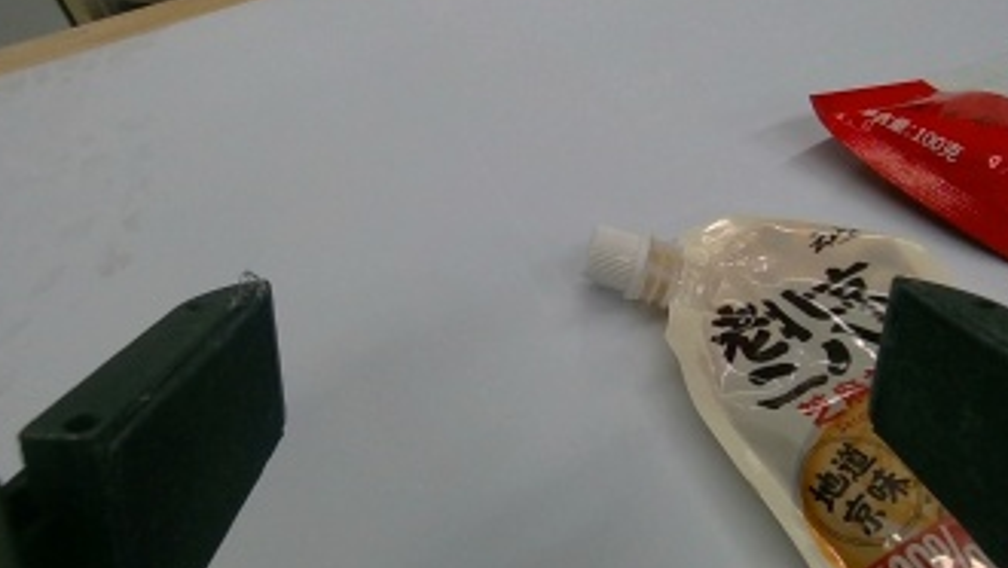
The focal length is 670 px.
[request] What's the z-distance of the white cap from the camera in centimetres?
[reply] about 19.4 cm
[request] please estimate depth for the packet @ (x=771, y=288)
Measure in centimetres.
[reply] about 20.0 cm
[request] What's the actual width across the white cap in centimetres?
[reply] about 1.7 cm
